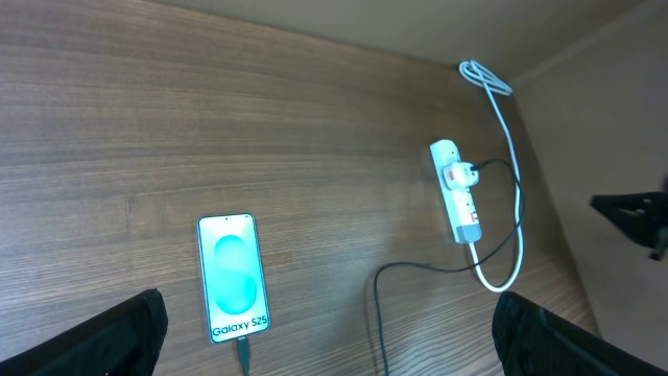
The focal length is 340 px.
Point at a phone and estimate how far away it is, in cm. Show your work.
Position in the image: (233, 276)
Endpoints: (223, 215), (241, 335)
Size in pixels = sqrt((241 - 223)^2 + (335 - 215)^2) = 121 px
Real size ≈ 14.4 cm
Distance = focal length * real size / size in pixels = 340 * 14.4 / 121 = 40.5 cm
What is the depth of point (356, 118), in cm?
60.2
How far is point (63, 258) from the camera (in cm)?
33.3
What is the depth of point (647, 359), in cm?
75.3
